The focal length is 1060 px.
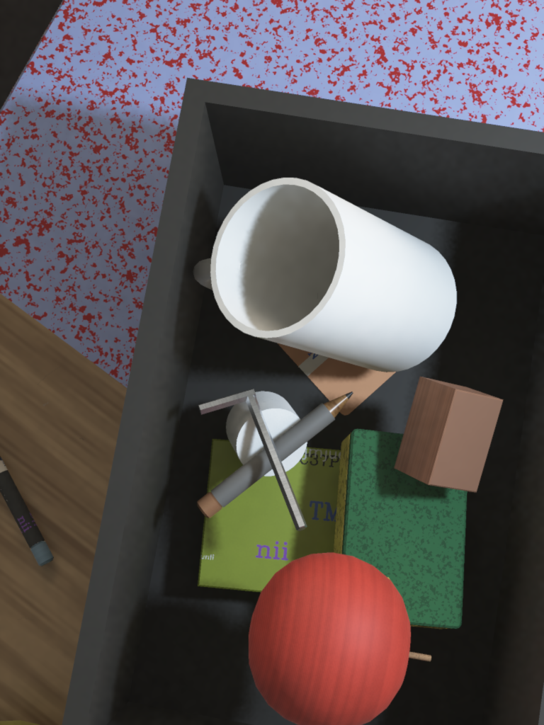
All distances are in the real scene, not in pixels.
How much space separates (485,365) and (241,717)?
22.4cm

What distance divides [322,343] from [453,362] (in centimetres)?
12.9

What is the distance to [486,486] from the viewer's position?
556 mm

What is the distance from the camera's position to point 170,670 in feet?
1.794

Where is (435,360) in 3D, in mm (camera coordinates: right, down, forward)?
(88, -1, 567)

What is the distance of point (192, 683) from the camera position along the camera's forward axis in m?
0.545

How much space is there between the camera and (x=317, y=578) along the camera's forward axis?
0.417 meters

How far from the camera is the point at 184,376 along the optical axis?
553mm

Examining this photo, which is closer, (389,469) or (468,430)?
(468,430)

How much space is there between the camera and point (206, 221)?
0.539 m

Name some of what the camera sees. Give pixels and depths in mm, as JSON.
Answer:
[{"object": "hex key", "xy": [267, 446], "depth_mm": 486}, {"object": "mug", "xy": [297, 265], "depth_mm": 520}]

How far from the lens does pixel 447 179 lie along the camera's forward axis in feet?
1.687

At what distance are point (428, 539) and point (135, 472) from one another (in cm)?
14.3

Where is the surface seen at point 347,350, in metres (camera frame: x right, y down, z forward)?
(0.034, -0.006, 0.479)

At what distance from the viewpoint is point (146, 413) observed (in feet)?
1.477

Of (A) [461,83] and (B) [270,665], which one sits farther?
(A) [461,83]

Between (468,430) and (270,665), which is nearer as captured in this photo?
(270,665)

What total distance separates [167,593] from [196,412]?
0.096m
